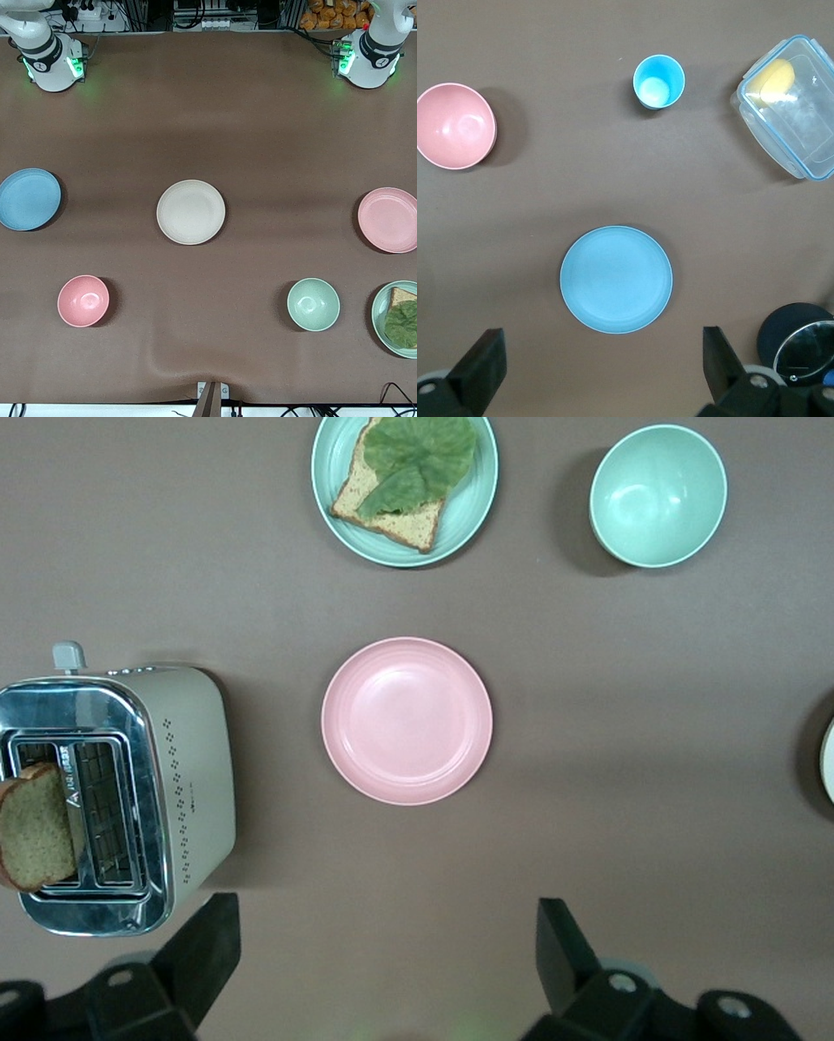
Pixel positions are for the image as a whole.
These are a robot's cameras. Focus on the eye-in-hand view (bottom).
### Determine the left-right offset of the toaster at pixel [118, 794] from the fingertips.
left by 26.5 cm

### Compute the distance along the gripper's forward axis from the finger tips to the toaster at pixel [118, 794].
29.2 cm

